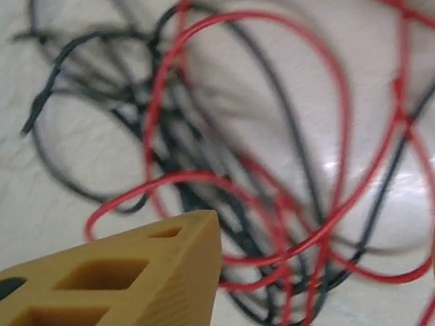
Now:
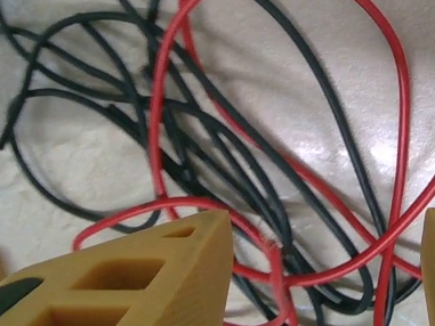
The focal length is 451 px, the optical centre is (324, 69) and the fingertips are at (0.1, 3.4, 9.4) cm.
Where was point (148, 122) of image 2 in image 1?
[145, 123]
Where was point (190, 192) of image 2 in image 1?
[174, 183]
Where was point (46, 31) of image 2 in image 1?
[70, 42]
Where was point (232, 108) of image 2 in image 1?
[212, 119]
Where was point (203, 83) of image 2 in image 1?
[192, 97]
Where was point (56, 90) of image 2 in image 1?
[74, 91]
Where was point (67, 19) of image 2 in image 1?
[89, 35]
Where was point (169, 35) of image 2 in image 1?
[168, 56]
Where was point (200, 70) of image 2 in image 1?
[190, 85]
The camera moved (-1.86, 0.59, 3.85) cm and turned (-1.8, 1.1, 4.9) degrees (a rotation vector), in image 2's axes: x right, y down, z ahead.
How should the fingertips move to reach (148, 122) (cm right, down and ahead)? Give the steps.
Same point in image 1: (145, 123)
Lens distortion: small
Without the rotation = (145, 123) rotated by (1.8, -1.1, -4.9) degrees = (140, 125)
Shift in x = 140 − 148 = -8 px, too small to triangulate
Estimated depth ≈ 16.7 cm
Right of the camera = (x − centre x) × depth ÷ focal length = (148 − 324) × 16.7 ÷ 451 = -6.5 cm
Down from the camera = (y − centre y) × depth ÷ focal length = (122 − 69) × 16.7 ÷ 451 = 2.0 cm
From the fingertips = (right, down, depth) − fingertips = (-6.5, 2.0, 16.7) − (0.1, 3.4, 9.4) = (-6.6, -1.4, 7.3) cm
Is that point where the fingertips would close? no
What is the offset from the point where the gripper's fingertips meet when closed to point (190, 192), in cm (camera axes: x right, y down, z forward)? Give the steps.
Same point in image 1: (174, 183)
Lens distortion: small
Without the rotation = (174, 183) rotated by (1.8, -1.1, -4.9) degrees = (175, 181)
Shift in x = 175 − 190 = -15 px
Pixels from centre = 175 − 324 = -149 px
Depth = (focal length × move right − pixels from centre × move ahead) ÷ shift = (451 × (-1.86) − (-149) × 3.85) ÷ (-15) = (-838.86 − (-573.65)) ÷ (-15) = -265.21 ÷ (-15) = 17.7 cm
Right of the camera = (x − centre x) × depth ÷ focal length = (190 − 324) × 17.7 ÷ 451 = -5.3 cm
Down from the camera = (y − centre y) × depth ÷ focal length = (192 − 69) × 17.7 ÷ 451 = 4.8 cm
From the fingertips = (right, down, depth) − fingertips = (-5.3, 4.8, 17.7) − (0.1, 3.4, 9.4) = (-5.4, 1.4, 8.3) cm
Is that point where the fingertips would close? no
